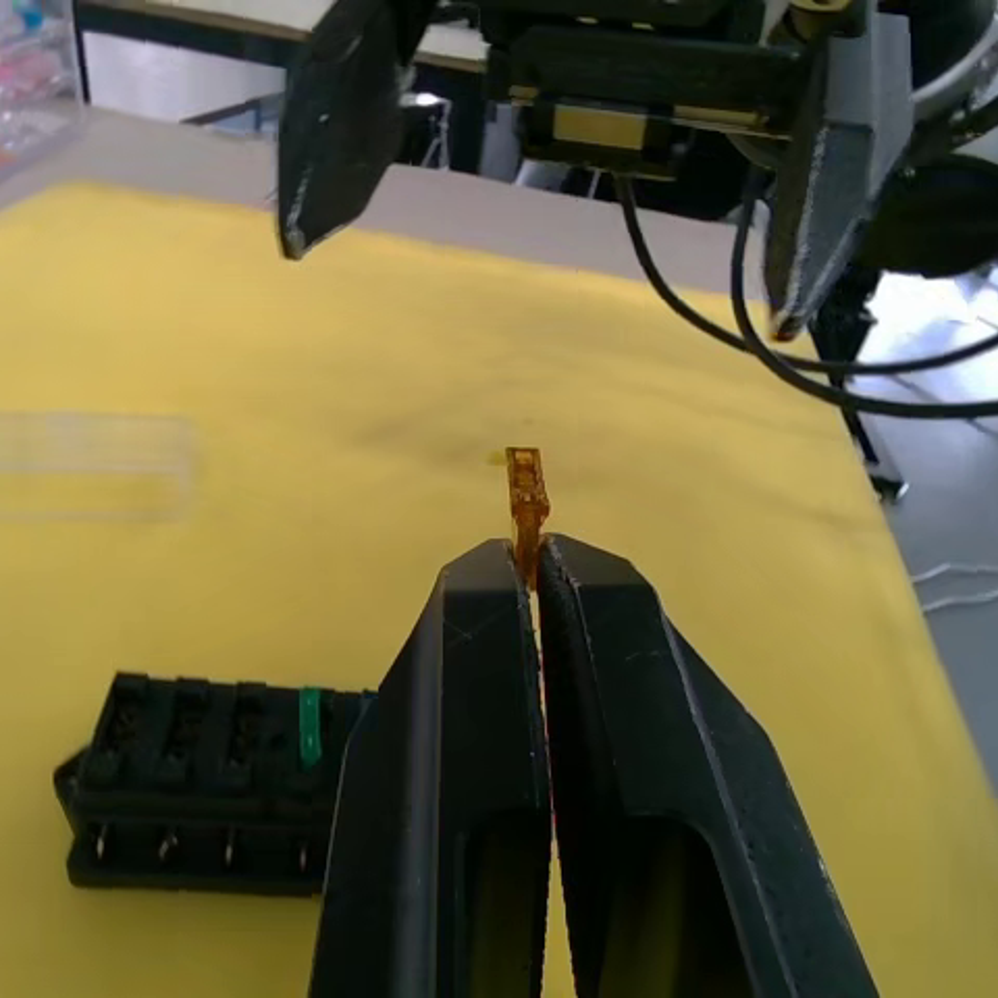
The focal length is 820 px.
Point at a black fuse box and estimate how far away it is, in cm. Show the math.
Pixel: (202, 789)
Edges: (203, 888), (217, 684)
Apparent span = sqrt((217 - 203)^2 + (888 - 684)^2) = 204 px
Real span ≈ 4.8 cm
Depth = focal length * real span / apparent span = 820 * 4.8 / 204 = 19.3 cm
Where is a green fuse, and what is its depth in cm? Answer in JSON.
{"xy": [308, 697], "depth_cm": 20.4}
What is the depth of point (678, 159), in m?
0.17
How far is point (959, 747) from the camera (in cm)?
26.6
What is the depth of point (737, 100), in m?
0.16
